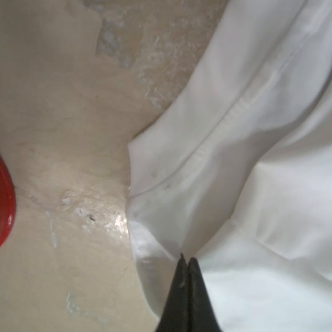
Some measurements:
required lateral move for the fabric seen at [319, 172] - Right.
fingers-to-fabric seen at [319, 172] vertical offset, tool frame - Up by 5 centimeters.
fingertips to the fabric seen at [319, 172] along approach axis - 1 centimeter.
